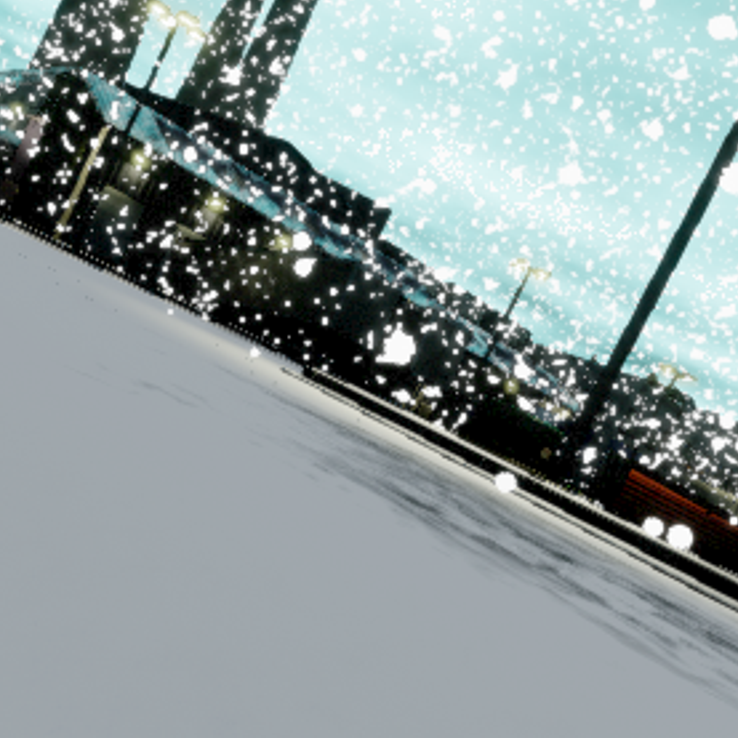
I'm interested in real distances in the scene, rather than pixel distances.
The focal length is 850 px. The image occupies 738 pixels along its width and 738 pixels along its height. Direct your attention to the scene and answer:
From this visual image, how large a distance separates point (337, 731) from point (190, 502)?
35.5 inches

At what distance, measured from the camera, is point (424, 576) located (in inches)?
93.4

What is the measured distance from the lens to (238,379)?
6851 mm

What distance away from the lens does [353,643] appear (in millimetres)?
1436

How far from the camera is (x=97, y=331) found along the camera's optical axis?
4.85 metres

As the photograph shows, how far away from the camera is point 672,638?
3.92 metres

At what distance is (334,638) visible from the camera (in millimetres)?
1388

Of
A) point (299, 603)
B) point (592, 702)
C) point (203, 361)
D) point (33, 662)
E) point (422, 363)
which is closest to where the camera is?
point (33, 662)

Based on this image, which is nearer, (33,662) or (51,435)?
(33,662)

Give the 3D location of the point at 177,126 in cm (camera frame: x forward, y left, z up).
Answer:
(4357, 1011, 1240)

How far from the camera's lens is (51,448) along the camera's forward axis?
5.44 feet

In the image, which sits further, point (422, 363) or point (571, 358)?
point (571, 358)

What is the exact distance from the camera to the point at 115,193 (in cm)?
4293

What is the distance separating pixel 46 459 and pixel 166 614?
0.60 m

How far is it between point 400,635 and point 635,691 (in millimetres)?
896

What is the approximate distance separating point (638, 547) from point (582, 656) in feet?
27.6

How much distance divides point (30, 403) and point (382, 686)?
1.14 m

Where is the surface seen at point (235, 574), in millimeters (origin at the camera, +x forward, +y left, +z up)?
(1437, 236, -356)

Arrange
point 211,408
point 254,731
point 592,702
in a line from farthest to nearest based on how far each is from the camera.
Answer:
point 211,408 > point 592,702 > point 254,731

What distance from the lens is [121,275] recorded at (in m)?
29.7

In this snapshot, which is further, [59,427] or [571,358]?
[571,358]

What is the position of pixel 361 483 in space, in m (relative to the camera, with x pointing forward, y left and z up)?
(3.75, 0.06, -0.51)

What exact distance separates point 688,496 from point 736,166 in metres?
13.8
